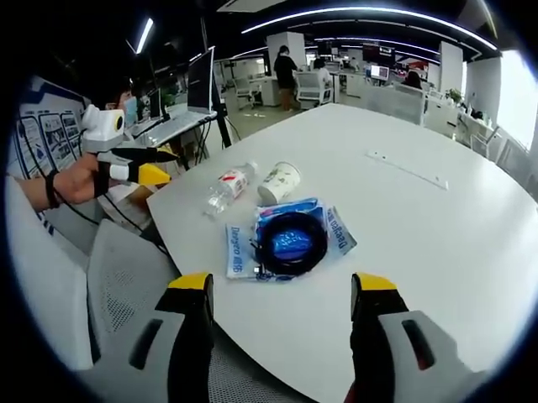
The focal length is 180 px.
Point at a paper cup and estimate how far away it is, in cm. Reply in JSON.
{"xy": [282, 180], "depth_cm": 35.7}
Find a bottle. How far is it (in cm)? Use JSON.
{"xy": [230, 185], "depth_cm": 37.6}
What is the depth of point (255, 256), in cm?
28.1
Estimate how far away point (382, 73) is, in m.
2.190
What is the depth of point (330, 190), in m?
0.394
